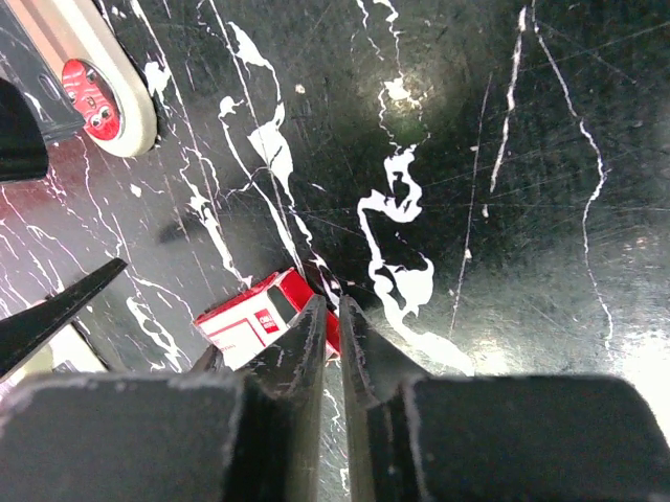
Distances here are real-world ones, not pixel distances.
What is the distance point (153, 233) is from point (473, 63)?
0.502ft

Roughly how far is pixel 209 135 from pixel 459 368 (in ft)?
0.383

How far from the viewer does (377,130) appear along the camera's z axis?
110 millimetres

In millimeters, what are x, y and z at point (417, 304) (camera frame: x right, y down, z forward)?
(26, 16, 136)

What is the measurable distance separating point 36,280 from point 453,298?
11.65 inches

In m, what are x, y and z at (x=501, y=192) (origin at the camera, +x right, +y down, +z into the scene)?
(0.041, -0.016, 0.103)

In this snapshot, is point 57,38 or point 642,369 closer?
point 642,369

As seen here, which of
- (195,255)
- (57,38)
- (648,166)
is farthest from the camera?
(195,255)

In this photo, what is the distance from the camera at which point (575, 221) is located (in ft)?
0.324

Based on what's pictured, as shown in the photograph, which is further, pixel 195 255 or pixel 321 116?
pixel 195 255

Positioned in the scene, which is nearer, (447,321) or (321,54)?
(321,54)

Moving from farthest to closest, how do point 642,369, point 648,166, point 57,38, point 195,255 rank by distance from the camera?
point 195,255 → point 57,38 → point 642,369 → point 648,166

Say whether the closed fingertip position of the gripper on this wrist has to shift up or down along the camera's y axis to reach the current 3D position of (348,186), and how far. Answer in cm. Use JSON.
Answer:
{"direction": "up", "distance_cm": 4.0}

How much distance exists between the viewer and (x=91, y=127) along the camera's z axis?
0.491ft

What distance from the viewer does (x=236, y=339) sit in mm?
174

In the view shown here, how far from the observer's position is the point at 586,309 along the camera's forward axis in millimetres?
109

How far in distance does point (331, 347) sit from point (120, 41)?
0.421ft

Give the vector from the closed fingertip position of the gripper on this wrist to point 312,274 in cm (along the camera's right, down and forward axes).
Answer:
(-0.8, -1.2, 0.2)

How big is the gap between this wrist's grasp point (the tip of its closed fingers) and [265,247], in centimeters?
3.5

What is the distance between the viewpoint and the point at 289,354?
94mm

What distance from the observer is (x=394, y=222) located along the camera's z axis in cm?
12.3

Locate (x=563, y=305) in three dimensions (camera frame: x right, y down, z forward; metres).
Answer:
(0.062, 0.014, 0.112)

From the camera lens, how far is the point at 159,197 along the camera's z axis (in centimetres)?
17.0

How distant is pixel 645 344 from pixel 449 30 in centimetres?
9.4

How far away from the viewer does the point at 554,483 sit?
0.096ft

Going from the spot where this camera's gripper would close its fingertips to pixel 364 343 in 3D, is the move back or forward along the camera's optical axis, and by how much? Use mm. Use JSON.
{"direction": "back", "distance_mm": 49}

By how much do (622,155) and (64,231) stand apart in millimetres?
255
